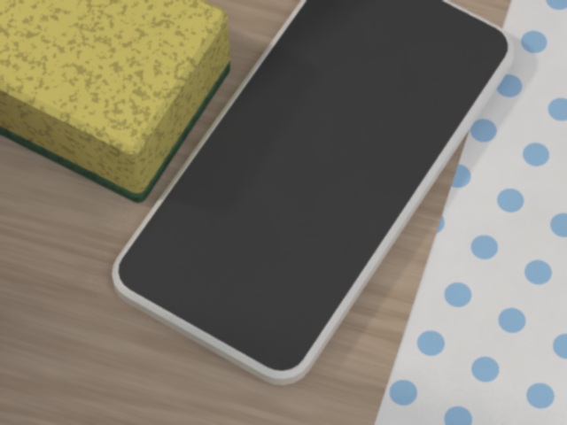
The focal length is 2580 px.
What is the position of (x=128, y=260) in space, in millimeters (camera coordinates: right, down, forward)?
(-50, 15, 829)

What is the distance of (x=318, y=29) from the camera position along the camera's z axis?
0.867m

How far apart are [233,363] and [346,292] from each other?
0.043 metres

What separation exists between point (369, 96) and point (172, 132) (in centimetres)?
6.8

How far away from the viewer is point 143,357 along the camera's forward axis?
823mm

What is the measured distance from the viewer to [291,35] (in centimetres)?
86.6

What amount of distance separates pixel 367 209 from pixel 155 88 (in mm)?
79

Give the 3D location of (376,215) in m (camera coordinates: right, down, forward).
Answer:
(0.030, 0.001, 0.836)

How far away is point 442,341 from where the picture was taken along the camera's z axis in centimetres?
82.5

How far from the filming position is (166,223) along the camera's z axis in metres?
0.835

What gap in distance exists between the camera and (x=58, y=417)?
0.814m

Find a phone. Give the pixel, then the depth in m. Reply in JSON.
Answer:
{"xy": [311, 177], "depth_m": 0.842}

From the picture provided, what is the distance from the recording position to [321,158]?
0.845m

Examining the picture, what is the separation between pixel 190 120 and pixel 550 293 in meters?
0.131

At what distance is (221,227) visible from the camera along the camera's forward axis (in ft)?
2.736
